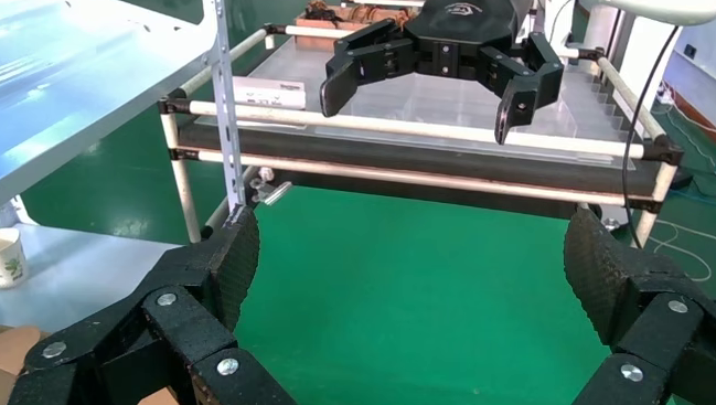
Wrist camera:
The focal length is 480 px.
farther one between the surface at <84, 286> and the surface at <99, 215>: The surface at <99, 215>
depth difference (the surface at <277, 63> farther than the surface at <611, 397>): 1313mm
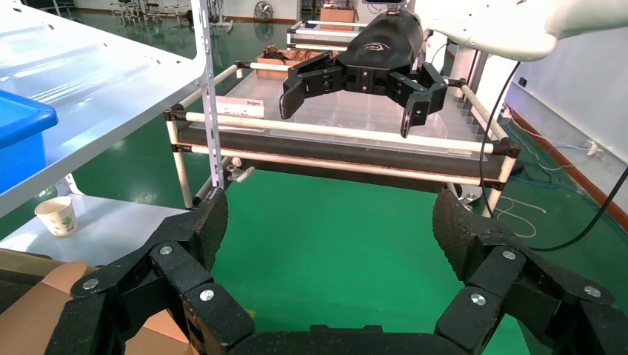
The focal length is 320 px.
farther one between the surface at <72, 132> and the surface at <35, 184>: The surface at <72, 132>
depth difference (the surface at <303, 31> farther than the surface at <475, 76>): 1121mm
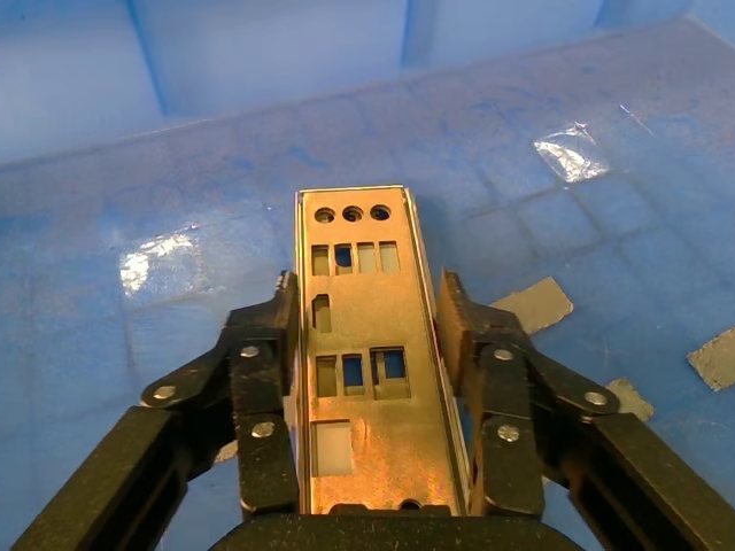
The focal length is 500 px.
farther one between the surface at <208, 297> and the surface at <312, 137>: The surface at <312, 137>
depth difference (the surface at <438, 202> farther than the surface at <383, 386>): 63mm
